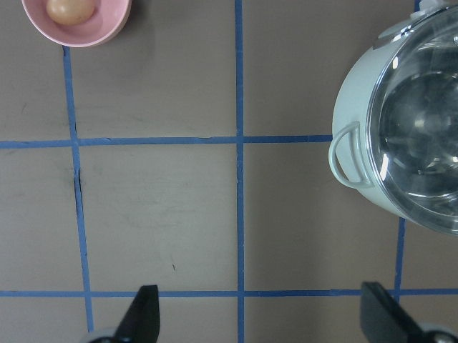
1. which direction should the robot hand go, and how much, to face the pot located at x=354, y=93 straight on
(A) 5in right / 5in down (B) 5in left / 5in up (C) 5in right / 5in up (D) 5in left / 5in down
C
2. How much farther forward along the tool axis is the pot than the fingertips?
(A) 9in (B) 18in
A
